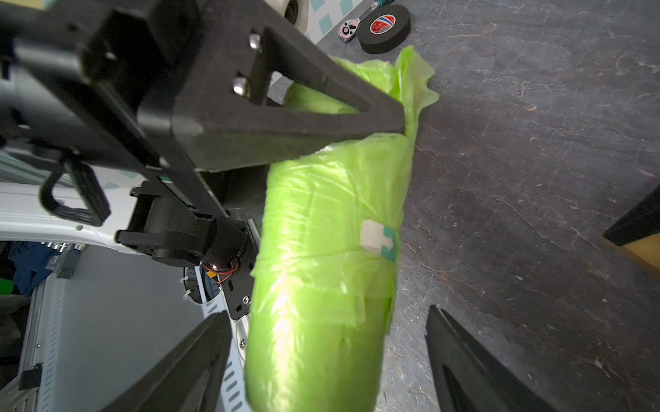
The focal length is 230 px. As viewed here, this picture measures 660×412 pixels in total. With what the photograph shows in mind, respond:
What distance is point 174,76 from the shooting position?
69 mm

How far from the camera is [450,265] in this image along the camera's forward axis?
0.25 meters

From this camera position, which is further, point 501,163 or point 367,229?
point 501,163

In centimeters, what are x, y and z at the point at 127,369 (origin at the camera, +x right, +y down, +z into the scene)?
(-31.2, 25.1, 36.4)

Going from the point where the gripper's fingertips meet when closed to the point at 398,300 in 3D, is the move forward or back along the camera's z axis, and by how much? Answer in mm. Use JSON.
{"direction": "forward", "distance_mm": 161}

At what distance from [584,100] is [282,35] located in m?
0.35

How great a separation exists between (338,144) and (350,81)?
2.9 cm

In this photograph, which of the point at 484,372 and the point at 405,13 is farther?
the point at 405,13

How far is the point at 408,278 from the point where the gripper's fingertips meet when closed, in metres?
0.19

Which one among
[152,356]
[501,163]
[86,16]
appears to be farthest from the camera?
[152,356]

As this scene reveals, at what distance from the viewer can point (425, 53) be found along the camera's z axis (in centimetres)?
36.8

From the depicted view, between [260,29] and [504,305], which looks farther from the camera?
[504,305]

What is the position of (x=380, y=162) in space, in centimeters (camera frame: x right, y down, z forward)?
(2.0, -1.3, 8.6)

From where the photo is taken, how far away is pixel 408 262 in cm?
26.7

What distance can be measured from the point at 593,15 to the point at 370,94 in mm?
408

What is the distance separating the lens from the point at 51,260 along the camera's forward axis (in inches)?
20.73

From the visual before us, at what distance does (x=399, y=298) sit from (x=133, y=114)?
0.27 meters

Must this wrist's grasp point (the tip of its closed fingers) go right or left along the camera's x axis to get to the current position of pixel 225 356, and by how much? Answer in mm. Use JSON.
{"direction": "left", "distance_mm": 40}

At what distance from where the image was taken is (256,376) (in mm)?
69

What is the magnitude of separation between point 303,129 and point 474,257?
0.25 meters

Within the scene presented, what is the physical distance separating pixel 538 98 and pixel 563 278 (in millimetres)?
196

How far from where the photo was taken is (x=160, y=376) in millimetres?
58

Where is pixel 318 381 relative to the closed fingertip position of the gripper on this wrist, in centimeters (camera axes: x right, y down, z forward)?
(-0.2, -0.3, -3.1)

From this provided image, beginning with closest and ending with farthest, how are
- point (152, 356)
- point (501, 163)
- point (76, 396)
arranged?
point (501, 163) → point (152, 356) → point (76, 396)

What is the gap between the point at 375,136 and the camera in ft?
0.29

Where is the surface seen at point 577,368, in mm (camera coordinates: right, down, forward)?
(207, 130, 189)

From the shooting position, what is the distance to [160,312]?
38.1 centimetres
